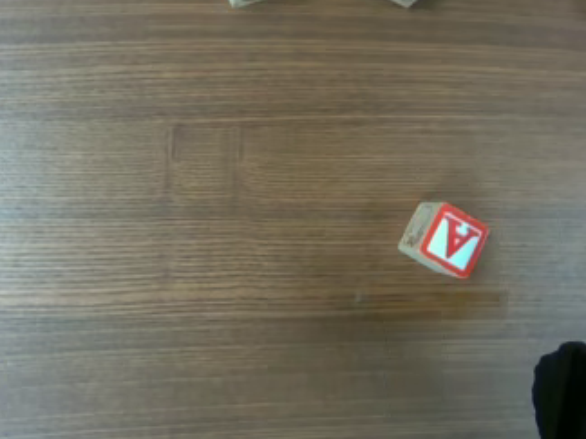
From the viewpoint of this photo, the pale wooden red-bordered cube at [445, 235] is 12 inches away.
